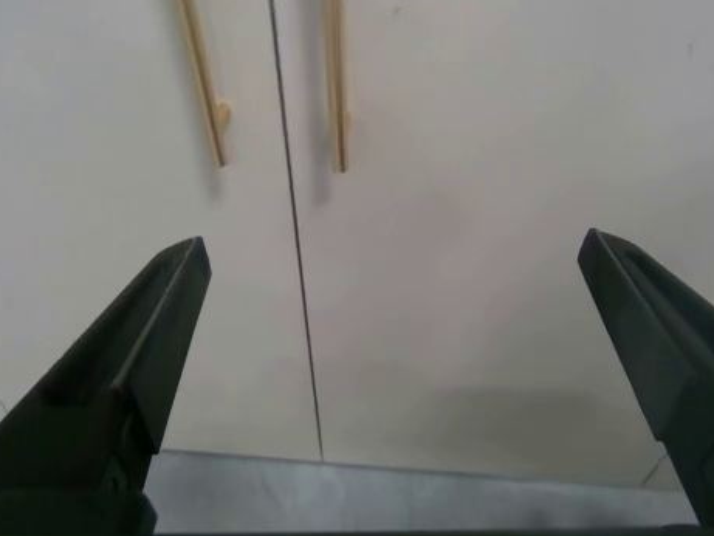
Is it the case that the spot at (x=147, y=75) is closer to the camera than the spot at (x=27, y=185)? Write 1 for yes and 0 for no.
1

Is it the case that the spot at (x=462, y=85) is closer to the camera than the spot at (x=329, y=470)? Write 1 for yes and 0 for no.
1

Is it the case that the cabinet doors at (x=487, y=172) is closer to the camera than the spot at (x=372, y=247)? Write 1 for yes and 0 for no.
1

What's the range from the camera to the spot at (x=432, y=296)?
Around 0.413 m

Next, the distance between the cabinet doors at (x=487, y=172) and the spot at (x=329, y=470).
Around 0.573 m

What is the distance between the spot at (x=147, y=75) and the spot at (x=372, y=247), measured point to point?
Around 0.187 m

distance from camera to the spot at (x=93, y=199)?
Around 0.366 m

